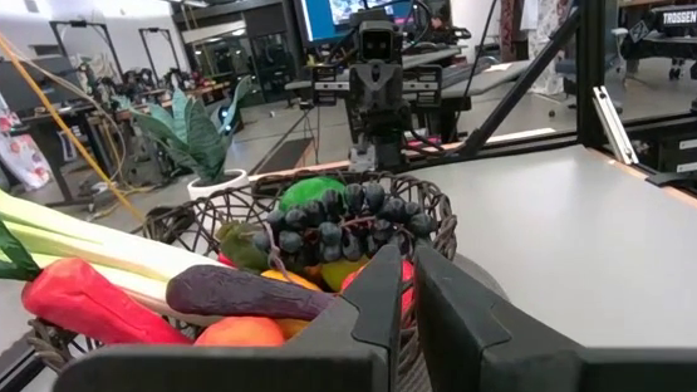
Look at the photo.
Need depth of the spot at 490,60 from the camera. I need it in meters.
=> 1.639 m
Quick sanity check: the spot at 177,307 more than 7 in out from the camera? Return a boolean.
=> True
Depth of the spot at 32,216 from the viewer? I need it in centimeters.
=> 32.2 cm
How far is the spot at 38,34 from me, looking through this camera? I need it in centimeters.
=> 479.3 cm
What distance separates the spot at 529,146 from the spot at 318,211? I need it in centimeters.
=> 55.9 cm
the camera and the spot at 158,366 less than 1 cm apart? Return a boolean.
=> False
